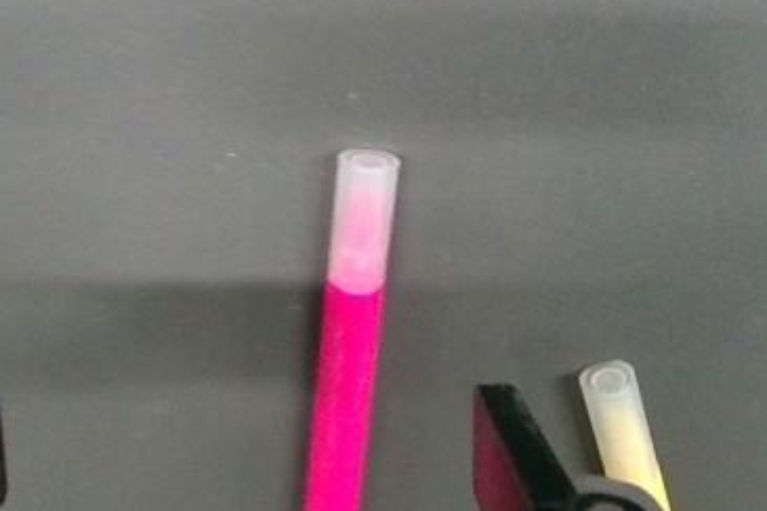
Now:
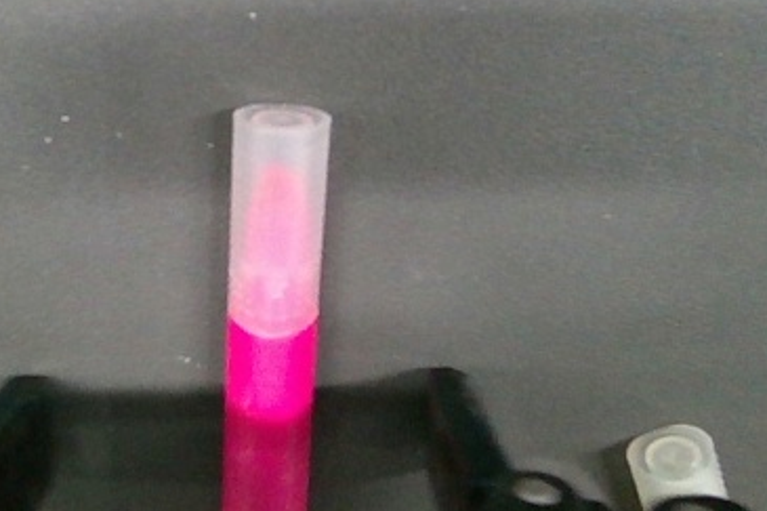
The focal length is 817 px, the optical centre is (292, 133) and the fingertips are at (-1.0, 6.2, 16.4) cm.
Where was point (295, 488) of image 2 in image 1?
[365, 391]
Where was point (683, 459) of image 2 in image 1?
[615, 381]
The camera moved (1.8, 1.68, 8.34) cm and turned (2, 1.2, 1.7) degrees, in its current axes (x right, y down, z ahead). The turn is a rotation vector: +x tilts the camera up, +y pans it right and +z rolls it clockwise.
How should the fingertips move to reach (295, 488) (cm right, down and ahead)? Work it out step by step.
In image 1: (365, 391)
Lens distortion: small
Without the rotation = (365, 391) rotated by (-2, -1.2, -1.7) degrees = (357, 420)
Parallax in y = 420 − 488 = -68 px
Pixels from centre = 420 − 133 = 287 px
Depth = (focal length × move down − pixels from centre × move ahead) / parallax = (817 × 1.68 − 287 × 8.34) / (-68) = (1372.56 − 2393.58) / (-68) = -1021.02 / (-68) = 15.0 cm
Right of the camera = (x − centre x) × depth / focal length = (295 − 292) × 15.0 / 817 = 0.1 cm
Down from the camera = (y − centre y) × depth / focal length = (488 − 133) × 15.0 / 817 = 6.5 cm
From the fingertips = (right, down, depth) − fingertips = (0.1, 6.5, 15.0) − (-1.0, 6.2, 16.4) = (1.1, 0.3, -1.4) cm
Would closing now pinch that exact spot? yes
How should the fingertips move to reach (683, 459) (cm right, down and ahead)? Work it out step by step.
In image 1: (615, 381)
Lens distortion: small
Without the rotation = (615, 381) rotated by (-2, -1.2, -1.7) degrees = (606, 401)
Parallax in x = 606 − 683 = -77 px
Pixels from centre = 606 − 292 = 314 px
Depth = (focal length × move right − pixels from centre × move ahead) / parallax = (817 × 1.8 − 314 × 8.34) / (-77) = (1470.6 − 2618.76) / (-77) = -1148.16 / (-77) = 14.9 cm
Right of the camera = (x − centre x) × depth / focal length = (683 − 292) × 14.9 / 817 = 7.1 cm
Down from the camera = (y − centre y) × depth / focal length = (459 − 133) × 14.9 / 817 = 5.9 cm
From the fingertips = (right, down, depth) − fingertips = (7.1, 5.9, 14.9) − (-1.0, 6.2, 16.4) = (8.1, -0.3, -1.5) cm
Would closing now pinch that exact spot? no
